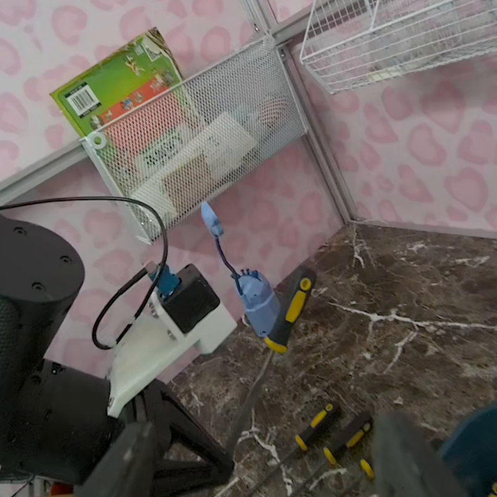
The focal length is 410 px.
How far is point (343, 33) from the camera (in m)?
0.65
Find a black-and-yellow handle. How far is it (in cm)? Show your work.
Pixel: (356, 429)
Endpoints: (327, 459), (371, 415)
Size in the image = sqrt((371 - 327)**2 + (459 - 415)**2) = 62 px
Actual size ~ 6.2 cm
Distance = focal length * actual size / size in the image = 410 * 6.2 / 62 = 41.0 cm
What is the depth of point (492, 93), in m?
0.55
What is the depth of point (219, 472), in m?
0.29
